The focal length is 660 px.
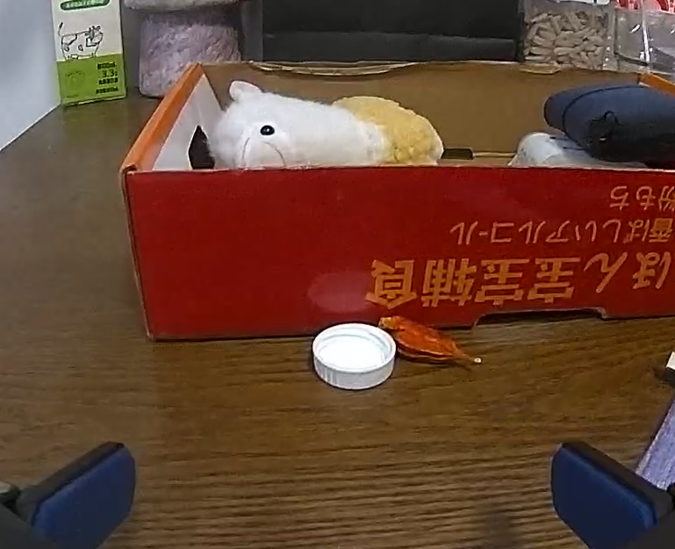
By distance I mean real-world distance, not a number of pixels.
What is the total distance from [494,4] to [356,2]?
13.8 cm

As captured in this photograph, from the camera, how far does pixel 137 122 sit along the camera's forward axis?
0.57m

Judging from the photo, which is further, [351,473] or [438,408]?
[438,408]

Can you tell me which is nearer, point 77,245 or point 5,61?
point 77,245

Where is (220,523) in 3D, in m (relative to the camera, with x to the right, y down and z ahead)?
(-0.034, 0.072, 0.179)

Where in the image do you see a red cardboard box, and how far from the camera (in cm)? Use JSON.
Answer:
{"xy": [482, 243], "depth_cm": 24.3}

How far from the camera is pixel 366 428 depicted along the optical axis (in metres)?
0.22

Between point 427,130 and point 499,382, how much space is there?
159mm

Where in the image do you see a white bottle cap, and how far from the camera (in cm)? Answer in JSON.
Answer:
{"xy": [355, 356], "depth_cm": 23.5}

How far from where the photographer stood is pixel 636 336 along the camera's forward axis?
0.26m

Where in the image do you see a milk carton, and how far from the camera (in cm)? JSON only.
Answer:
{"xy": [87, 2], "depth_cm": 60.0}

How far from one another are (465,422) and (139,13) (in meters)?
0.58

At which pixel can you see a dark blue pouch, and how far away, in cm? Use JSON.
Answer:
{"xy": [631, 120], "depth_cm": 28.5}

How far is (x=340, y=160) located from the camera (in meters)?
0.32

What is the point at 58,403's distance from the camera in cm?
22.4

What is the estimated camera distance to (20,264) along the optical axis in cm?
32.2

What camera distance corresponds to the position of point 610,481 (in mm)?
109

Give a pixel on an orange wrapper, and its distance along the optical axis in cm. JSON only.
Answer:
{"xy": [429, 349], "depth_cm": 24.2}

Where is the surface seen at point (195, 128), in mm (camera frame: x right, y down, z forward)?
(-77, -79, 344)

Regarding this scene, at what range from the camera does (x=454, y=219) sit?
0.24 metres

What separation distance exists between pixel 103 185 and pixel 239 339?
21.9 cm
